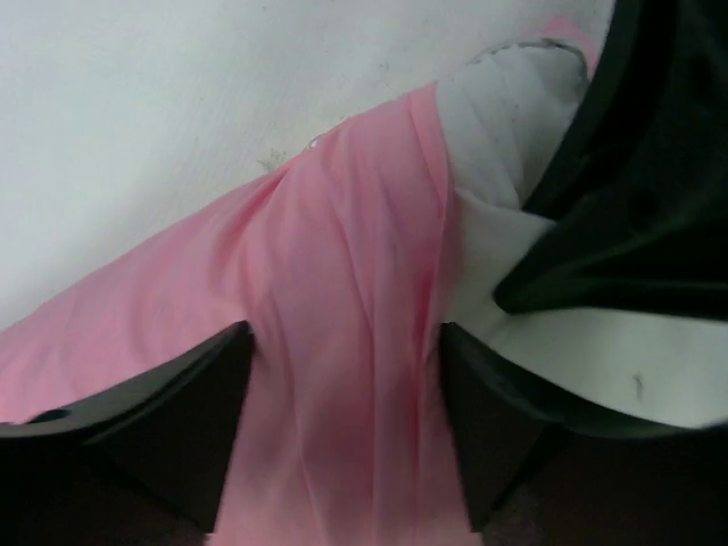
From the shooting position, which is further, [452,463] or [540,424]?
[452,463]

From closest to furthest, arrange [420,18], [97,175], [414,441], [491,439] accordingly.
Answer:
[491,439] < [414,441] < [420,18] < [97,175]

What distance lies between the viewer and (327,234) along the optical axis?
14.6cm

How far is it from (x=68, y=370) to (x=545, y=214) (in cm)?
20.1

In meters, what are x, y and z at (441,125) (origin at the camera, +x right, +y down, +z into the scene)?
(0.025, -0.049, 0.143)

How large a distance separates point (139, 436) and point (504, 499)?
0.215 feet

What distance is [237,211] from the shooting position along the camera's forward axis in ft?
0.564

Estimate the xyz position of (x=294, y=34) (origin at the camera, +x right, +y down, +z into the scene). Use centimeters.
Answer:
(-4.3, -15.1, 27.5)

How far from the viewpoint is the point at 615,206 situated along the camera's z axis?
97 mm

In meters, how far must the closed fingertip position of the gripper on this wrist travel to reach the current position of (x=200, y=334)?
0.053

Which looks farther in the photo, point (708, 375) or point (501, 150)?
point (708, 375)

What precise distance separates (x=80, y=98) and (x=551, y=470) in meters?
0.367

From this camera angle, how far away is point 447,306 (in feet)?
0.477

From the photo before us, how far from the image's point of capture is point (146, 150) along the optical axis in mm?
309

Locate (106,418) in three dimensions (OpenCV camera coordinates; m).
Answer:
(-0.041, 0.022, 0.071)

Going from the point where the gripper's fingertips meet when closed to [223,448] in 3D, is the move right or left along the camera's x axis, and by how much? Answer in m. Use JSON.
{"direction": "left", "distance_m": 0.032}

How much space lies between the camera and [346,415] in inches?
5.33

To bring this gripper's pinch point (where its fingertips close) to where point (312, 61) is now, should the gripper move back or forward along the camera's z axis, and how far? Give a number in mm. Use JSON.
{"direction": "forward", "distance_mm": 128}

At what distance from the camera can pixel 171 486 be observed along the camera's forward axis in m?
0.087

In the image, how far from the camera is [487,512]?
9.3 centimetres

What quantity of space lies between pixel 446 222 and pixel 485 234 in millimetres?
13

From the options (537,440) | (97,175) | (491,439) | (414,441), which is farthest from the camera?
(97,175)

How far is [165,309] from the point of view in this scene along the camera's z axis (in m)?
0.173

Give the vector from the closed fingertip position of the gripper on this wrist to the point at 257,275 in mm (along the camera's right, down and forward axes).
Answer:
(-30, -18, 1)

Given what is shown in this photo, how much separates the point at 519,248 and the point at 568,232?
0.021 m

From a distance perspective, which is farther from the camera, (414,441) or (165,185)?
(165,185)
